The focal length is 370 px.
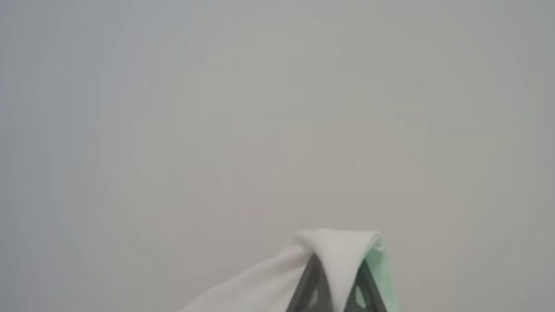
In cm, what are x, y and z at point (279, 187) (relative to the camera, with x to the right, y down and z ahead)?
(0.3, 3.9, 45.7)

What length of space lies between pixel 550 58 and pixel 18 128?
71.8cm

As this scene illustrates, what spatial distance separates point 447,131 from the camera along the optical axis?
14.90 inches

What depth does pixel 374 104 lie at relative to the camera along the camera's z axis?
1.319 feet

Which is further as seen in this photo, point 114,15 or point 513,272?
point 114,15

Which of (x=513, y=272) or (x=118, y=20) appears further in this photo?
(x=118, y=20)

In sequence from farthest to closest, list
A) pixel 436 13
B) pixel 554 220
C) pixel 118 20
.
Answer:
pixel 118 20 > pixel 436 13 > pixel 554 220

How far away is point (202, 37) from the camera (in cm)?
47.8

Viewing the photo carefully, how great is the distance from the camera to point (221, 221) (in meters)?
0.487

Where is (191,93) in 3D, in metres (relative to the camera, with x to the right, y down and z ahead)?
(-0.102, -0.074, 0.477)

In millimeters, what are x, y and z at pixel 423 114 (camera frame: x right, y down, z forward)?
(159, -46, 388)

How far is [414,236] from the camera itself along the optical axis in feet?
1.287

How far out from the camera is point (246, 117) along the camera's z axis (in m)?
0.449

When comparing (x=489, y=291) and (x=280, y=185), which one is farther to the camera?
(x=280, y=185)

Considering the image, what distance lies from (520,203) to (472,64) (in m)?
0.157

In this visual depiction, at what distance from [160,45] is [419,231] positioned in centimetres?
39.6

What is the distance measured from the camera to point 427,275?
0.383 m

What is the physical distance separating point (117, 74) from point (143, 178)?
0.489 feet

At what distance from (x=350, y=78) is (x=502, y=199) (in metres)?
0.214

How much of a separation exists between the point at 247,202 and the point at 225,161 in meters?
0.060

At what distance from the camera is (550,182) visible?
0.337 metres

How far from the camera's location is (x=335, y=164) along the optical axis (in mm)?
434

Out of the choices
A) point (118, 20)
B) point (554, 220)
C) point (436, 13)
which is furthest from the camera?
point (118, 20)
